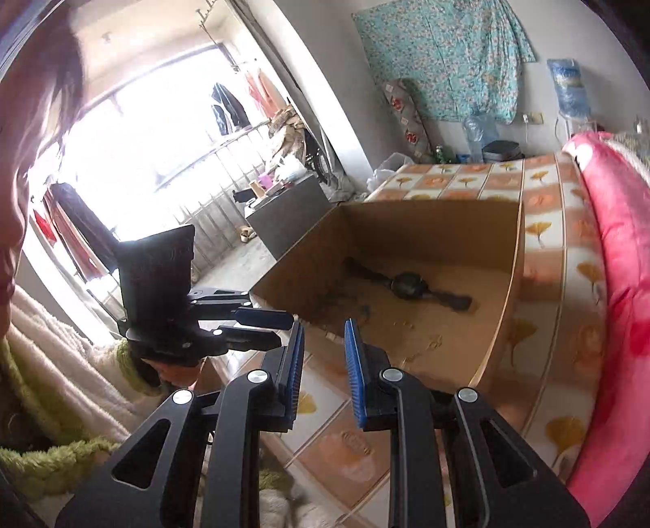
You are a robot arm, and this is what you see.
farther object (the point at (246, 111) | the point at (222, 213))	the point at (222, 213)
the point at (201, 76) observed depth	1.81 m
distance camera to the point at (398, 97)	1.50 m
